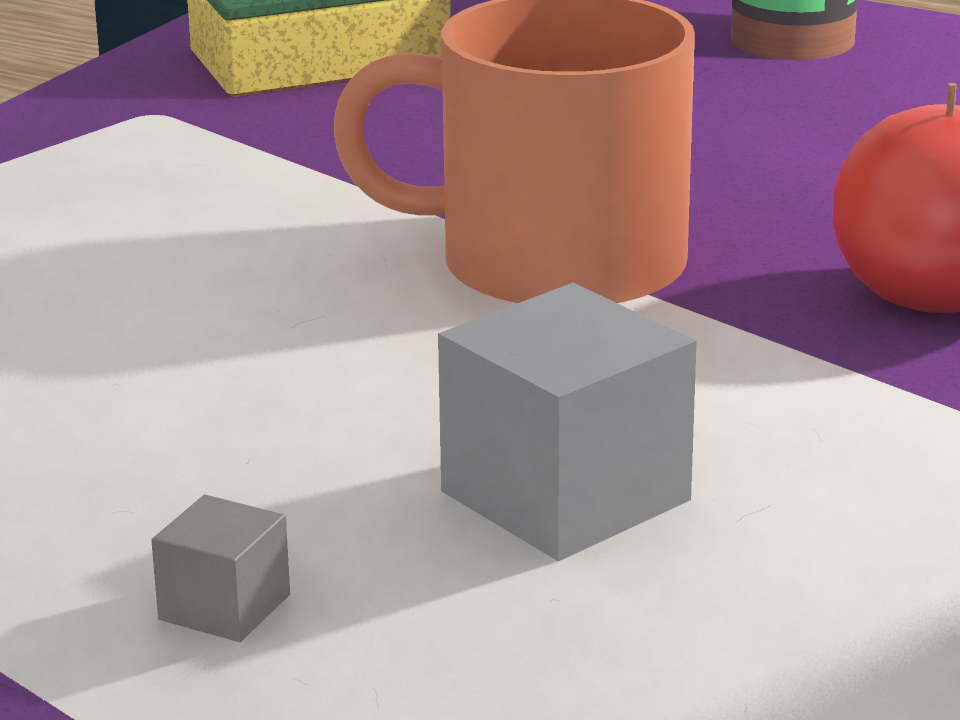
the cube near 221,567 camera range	23 inches
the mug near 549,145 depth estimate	29 inches
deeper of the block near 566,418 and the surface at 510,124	the surface at 510,124
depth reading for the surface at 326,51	37 inches
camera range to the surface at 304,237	32 inches
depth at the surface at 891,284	29 inches
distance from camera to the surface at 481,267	30 inches
